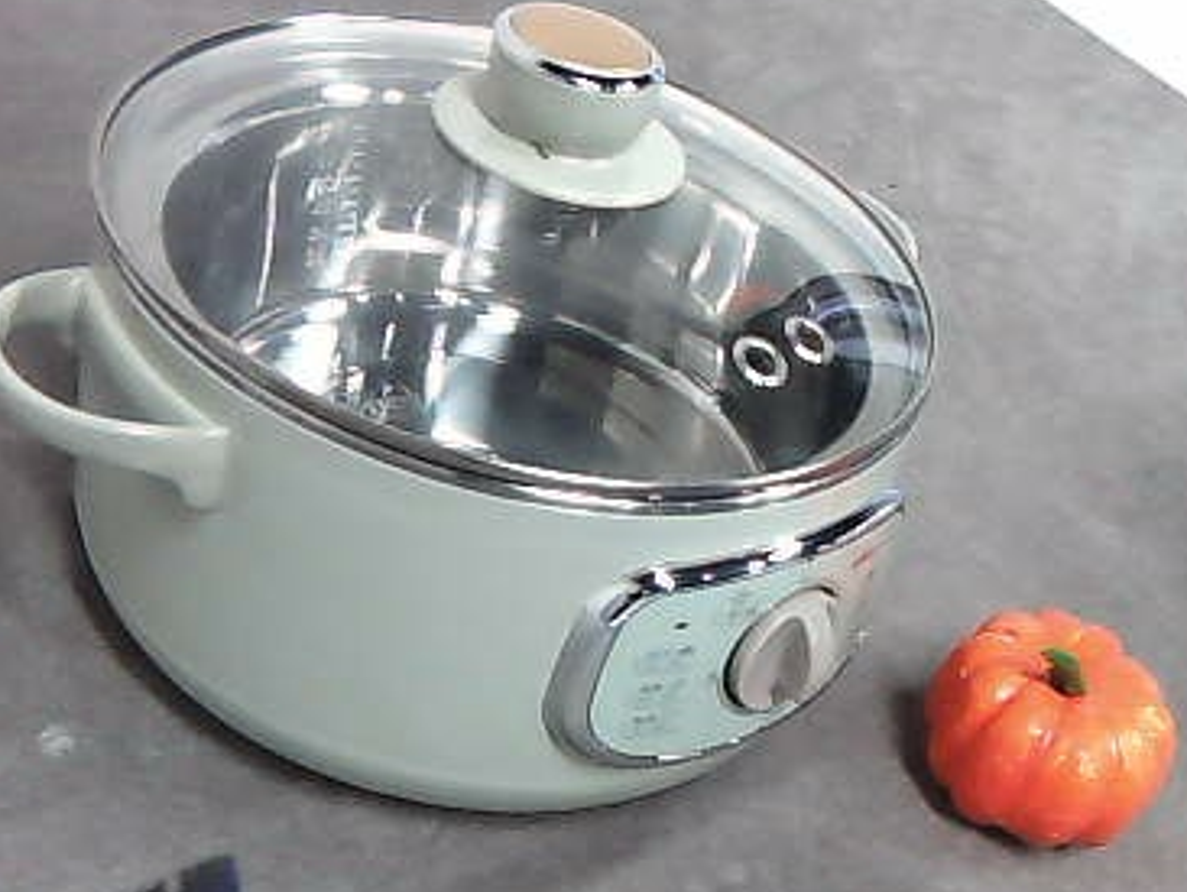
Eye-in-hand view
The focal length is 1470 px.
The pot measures 245 mm across.
